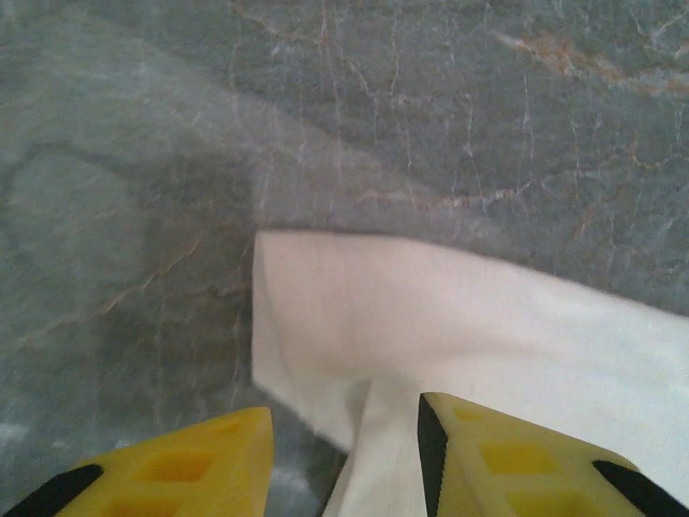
Query: the camera and the spot at pixel <447, 46> more than 5.5 centimeters apart? Answer yes or no.
Result: Yes
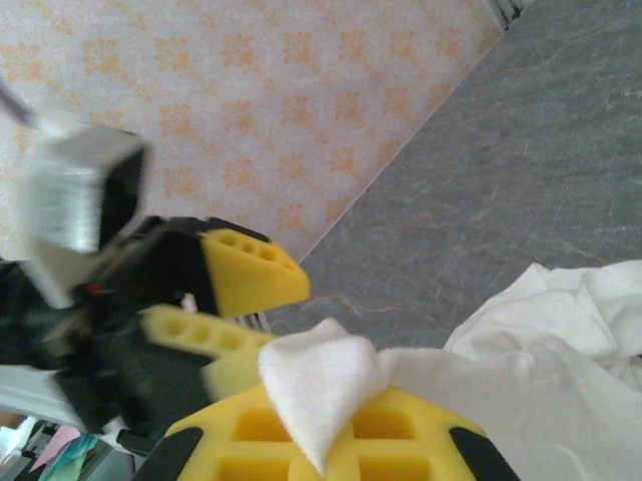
Query: the camera and the spot at pixel <292, 108> more than 50 centimeters apart? Answer yes or no.
Result: Yes
